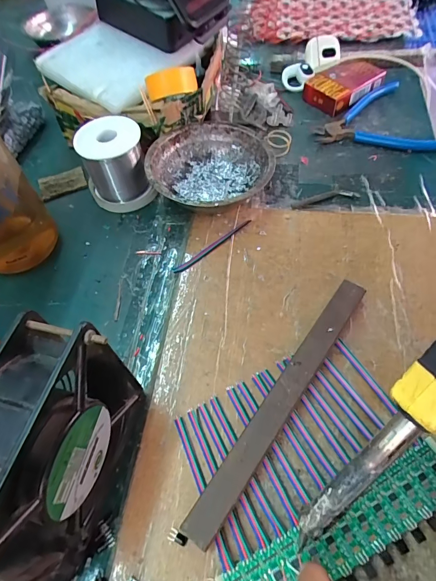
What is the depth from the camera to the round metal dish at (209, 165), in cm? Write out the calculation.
Edge pixels: (143, 164), (275, 164)
Real size parallel to the image plane ≈ 13.8 cm
Size in pixels = 275 − 143 = 132 px
Focal length ≈ 360 px
Depth = focal length × real size ÷ size in pixels = 360 × 13.8 ÷ 132 = 37.6 cm
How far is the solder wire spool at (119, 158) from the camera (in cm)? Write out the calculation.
Edge pixels: (101, 117), (125, 213)
Real size parallel to the image plane ≈ 10.4 cm
Size in pixels = √((125 − 101)² + (213 − 117)²) = 99 px
Depth = focal length × real size ÷ size in pixels = 360 × 10.4 ÷ 99 = 37.8 cm
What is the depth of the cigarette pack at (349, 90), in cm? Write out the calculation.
Edge pixels: (312, 106), (371, 63)
Real size parallel to the image plane ≈ 9.4 cm
Size in pixels = √((371 − 312)² + (106 − 63)²) = 73 px
Depth = focal length × real size ÷ size in pixels = 360 × 9.4 ÷ 73 = 46.4 cm
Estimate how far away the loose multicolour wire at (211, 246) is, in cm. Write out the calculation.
Edge pixels: (173, 273), (251, 221)
Real size parallel to the image plane ≈ 9.1 cm
Size in pixels = √((251 − 173)² + (273 − 221)²) = 94 px
Depth = focal length × real size ÷ size in pixels = 360 × 9.1 ÷ 94 = 34.9 cm
